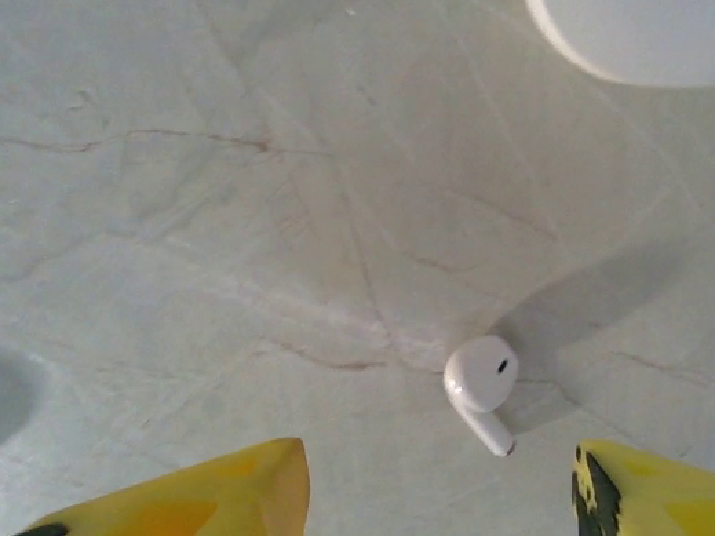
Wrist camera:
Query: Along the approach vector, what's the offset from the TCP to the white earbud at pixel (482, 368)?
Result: 3.1 cm
